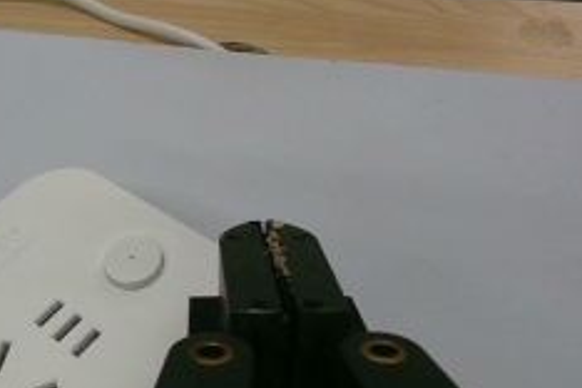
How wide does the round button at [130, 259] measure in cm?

1.4 centimetres

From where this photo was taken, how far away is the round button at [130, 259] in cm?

13.1 centimetres

